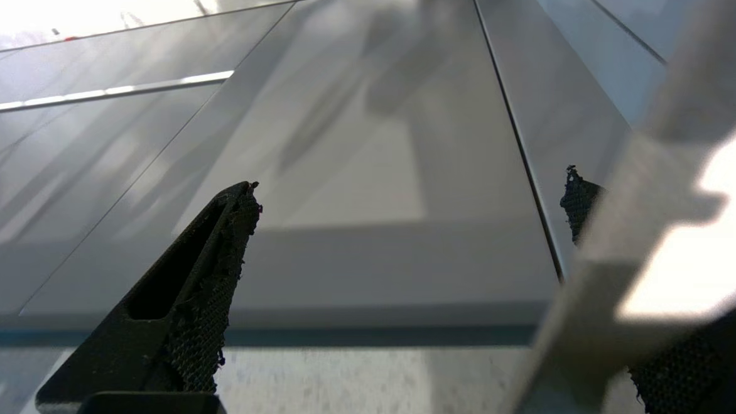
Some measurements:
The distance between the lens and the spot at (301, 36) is 54.7 centimetres.
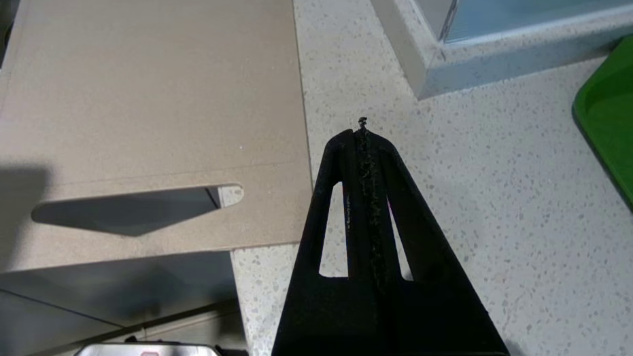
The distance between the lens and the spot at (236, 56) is 37.9 centimetres.
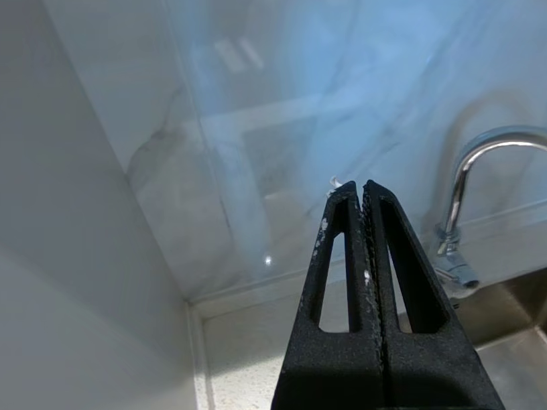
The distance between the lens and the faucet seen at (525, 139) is 47.1 centimetres.
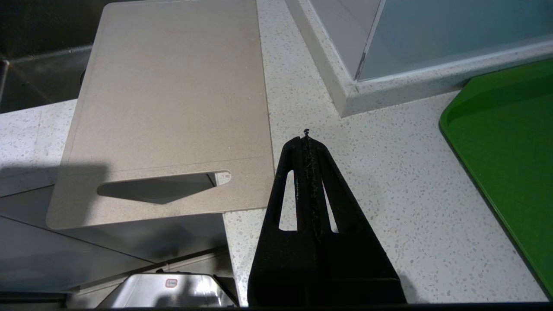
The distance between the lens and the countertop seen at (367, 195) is 30.1 centimetres.
